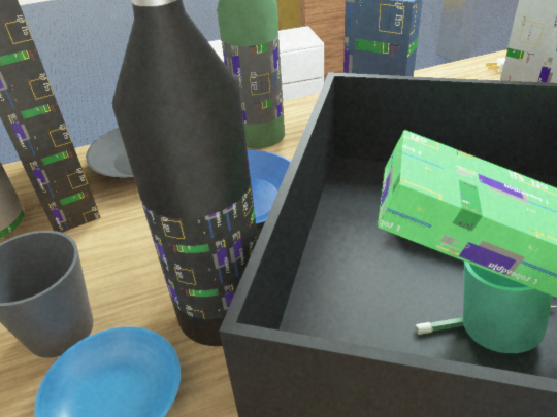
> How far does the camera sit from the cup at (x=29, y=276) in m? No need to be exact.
0.48 m
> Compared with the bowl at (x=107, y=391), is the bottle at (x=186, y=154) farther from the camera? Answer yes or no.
No
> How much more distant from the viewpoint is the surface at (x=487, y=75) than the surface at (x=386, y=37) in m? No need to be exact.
0.18 m
